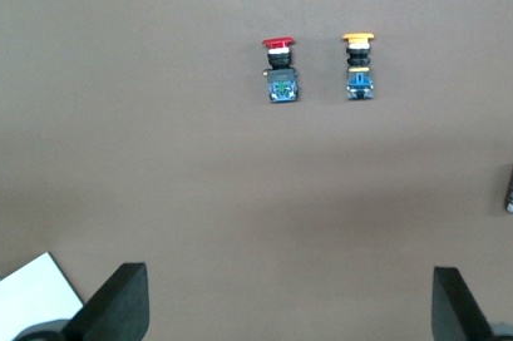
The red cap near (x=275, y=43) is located 44.3 cm from the end effector's fingertips.
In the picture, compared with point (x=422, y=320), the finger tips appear higher.
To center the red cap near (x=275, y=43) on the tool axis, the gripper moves 4.7 cm to the left and 8.1 cm up.
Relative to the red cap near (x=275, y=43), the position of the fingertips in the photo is lower.
